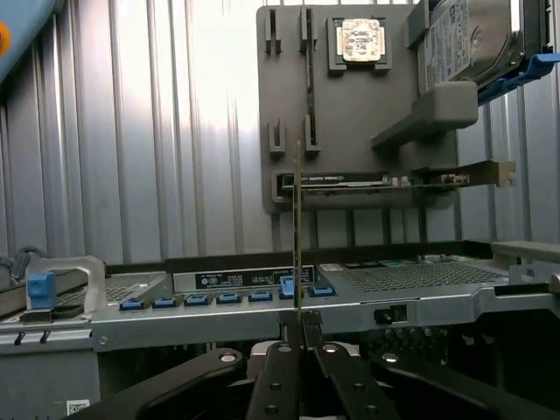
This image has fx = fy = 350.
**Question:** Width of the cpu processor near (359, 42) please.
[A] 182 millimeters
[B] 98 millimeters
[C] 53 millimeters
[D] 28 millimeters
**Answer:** C

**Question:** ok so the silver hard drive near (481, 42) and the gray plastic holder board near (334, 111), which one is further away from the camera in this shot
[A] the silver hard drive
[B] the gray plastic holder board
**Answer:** B

